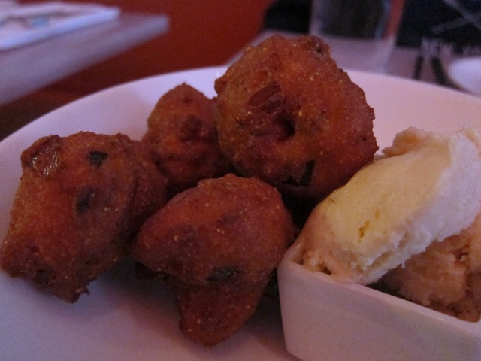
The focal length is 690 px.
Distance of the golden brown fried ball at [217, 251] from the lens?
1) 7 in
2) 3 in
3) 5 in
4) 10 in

1)

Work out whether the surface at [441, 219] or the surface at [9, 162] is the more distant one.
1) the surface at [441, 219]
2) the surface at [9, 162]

2)

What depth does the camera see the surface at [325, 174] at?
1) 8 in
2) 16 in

1)

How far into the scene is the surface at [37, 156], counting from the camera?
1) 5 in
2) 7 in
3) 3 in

2)

